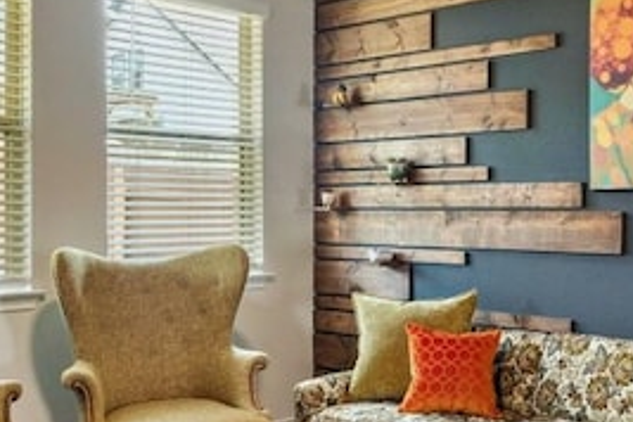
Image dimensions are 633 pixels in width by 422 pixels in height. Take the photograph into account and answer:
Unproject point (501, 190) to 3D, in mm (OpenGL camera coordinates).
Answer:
(926, 101, -4220)

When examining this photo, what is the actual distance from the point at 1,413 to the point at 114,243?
125cm

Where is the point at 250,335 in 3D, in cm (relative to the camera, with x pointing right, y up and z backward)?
(-35, -70, -495)

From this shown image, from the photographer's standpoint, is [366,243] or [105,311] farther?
[366,243]

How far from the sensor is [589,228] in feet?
12.5

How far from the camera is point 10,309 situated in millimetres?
4161

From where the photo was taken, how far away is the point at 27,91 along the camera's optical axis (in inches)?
167

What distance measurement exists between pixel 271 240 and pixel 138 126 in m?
0.98

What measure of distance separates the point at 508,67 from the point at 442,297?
1255 millimetres

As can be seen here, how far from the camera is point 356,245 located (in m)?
5.01

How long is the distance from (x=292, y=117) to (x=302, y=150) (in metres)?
0.20

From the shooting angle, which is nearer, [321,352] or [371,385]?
[371,385]

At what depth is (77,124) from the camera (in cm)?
438

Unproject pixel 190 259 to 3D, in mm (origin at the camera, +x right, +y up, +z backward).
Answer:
(-578, -238, -4331)

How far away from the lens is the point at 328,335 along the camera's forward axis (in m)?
5.15

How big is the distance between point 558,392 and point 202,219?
220 centimetres

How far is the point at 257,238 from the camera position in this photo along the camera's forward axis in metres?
5.05

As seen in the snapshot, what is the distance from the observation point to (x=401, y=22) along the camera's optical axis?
474 cm

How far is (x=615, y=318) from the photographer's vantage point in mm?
3747

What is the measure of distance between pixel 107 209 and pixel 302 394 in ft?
4.49
